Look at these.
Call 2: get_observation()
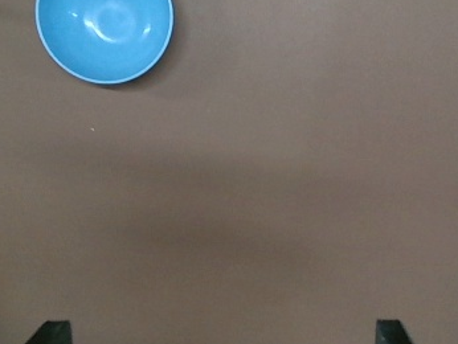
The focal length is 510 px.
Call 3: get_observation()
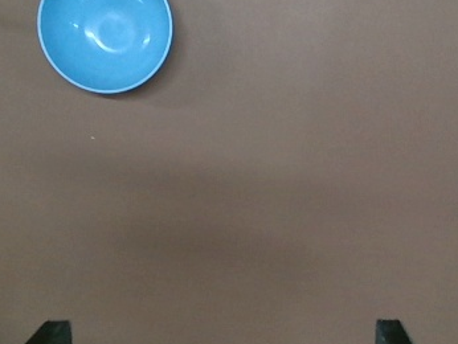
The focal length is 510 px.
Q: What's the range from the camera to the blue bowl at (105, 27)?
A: The depth is 54.7 centimeters.
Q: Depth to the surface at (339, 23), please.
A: It's about 55.6 centimeters away.
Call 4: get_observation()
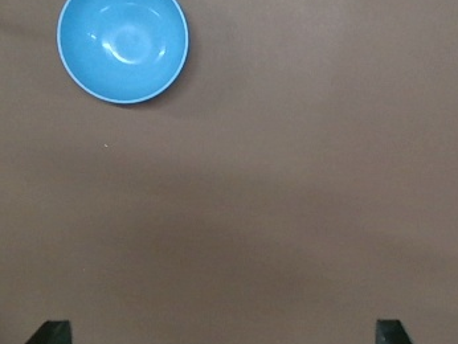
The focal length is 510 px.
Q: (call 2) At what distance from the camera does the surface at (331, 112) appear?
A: That's 56.8 centimeters.
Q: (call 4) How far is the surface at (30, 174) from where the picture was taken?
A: Depth: 60.6 centimeters.
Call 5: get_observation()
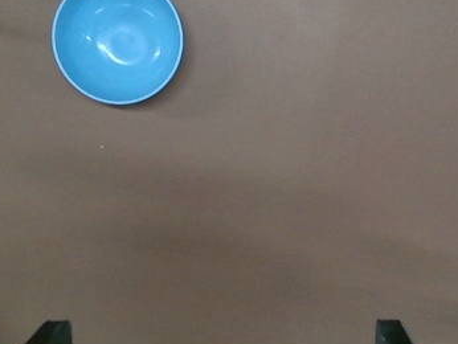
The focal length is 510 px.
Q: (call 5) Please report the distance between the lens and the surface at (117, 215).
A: Somewhere near 61.5 centimeters.
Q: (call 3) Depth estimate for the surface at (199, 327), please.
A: 62.9 centimeters or so.
